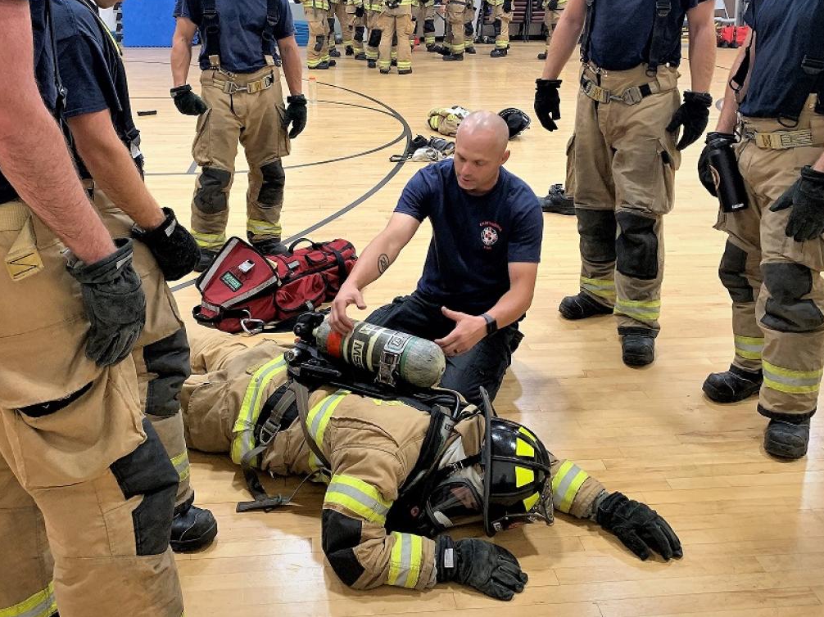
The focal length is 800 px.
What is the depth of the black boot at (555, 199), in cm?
620.7
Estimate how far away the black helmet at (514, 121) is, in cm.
582.4
